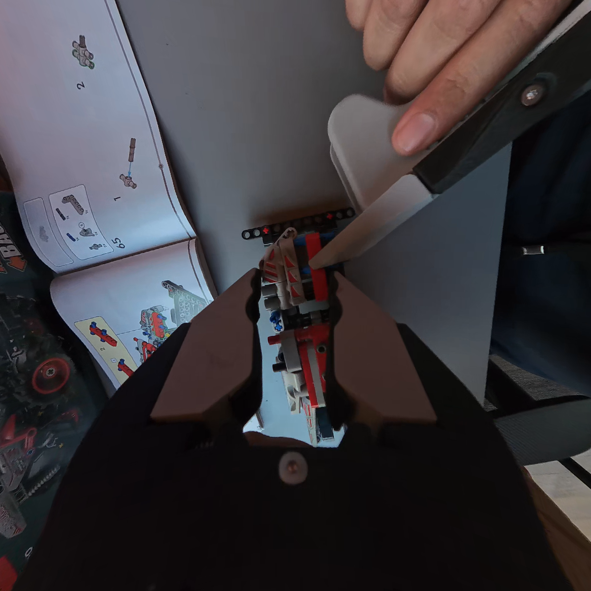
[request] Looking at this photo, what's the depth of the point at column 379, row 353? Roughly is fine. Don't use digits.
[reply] Three inches.
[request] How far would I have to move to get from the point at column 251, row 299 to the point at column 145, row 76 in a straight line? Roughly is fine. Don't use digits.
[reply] Eight inches.
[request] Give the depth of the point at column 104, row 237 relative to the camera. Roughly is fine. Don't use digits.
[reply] Eight inches.
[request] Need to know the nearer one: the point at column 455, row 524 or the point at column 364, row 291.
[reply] The point at column 455, row 524.
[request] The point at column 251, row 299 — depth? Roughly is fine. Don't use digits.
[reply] Four inches.
